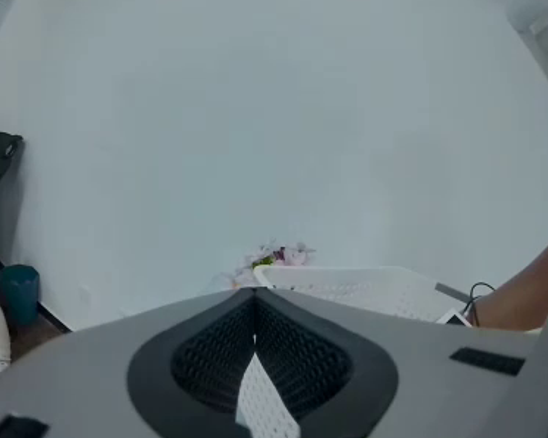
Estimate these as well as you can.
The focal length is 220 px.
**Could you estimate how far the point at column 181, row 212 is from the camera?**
0.695 meters

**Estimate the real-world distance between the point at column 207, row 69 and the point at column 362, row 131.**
0.542 meters

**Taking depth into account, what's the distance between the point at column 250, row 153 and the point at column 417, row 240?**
0.580 meters

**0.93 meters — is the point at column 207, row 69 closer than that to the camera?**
yes

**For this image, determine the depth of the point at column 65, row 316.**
0.862 meters

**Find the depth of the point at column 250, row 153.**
0.643 meters

